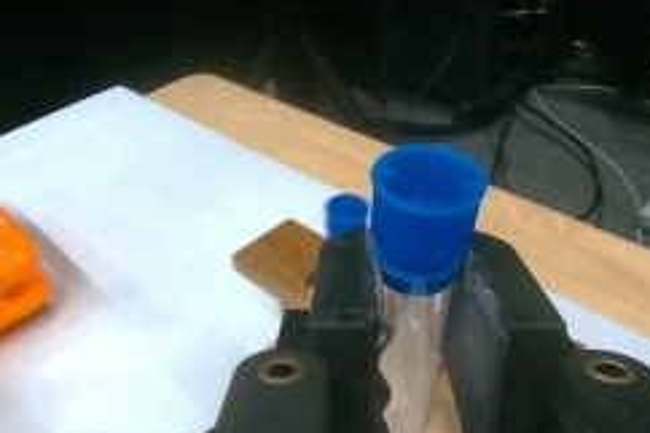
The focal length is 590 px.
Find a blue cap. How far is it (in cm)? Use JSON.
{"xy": [428, 178], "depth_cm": 7.3}
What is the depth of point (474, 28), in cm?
151.1
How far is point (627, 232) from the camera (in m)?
1.352
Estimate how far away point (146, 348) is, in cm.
32.8
